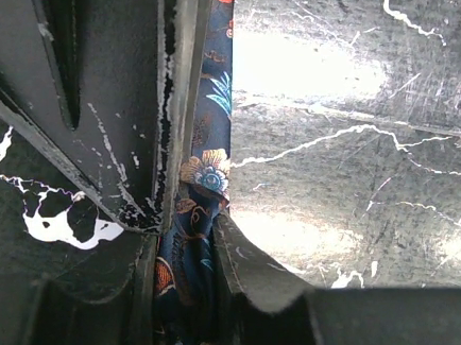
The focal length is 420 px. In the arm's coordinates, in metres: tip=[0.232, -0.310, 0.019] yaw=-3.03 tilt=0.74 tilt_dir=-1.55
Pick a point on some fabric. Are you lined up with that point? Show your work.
Fabric: at (185, 306)
Where the gripper would land if lowered straight down: (189, 215)
Error right in the image: about -0.004 m
Error up in the image: about -0.018 m
Image right, in the arm's axes = (cos(yaw), sin(yaw)) = (cos(-3.03), sin(-3.03)) = (-0.994, -0.111)
Image up, in the arm's axes = (-sin(yaw), cos(yaw)) = (0.111, -0.994)
Move = error right * image right + error up * image up = -0.004 * (-0.994, -0.111) + (-0.018) * (0.111, -0.994) = (0.002, 0.018) m
Target = tip + move = (0.232, -0.310) + (0.002, 0.018) = (0.234, -0.292) m
Distance to move = sqrt(0.002^2 + 0.018^2) = 0.018 m
Lined up (within 0.02 m)? 0.018 < 0.02, so yes
